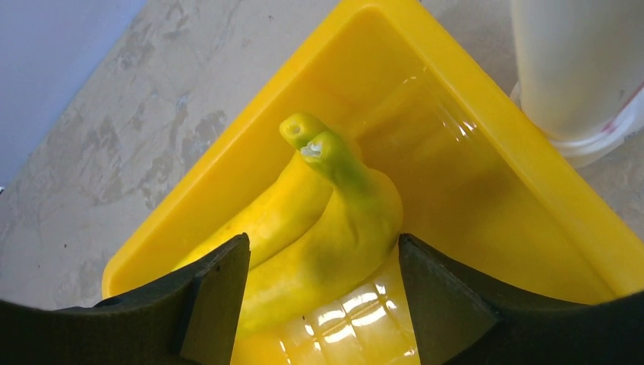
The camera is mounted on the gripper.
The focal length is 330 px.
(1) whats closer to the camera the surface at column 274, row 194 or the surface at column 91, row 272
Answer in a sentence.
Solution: Looking at the surface at column 274, row 194 and the surface at column 91, row 272, the camera sits closer to the surface at column 274, row 194.
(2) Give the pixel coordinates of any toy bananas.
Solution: column 335, row 220
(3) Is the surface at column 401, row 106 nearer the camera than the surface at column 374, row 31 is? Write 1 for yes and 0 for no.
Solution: 0
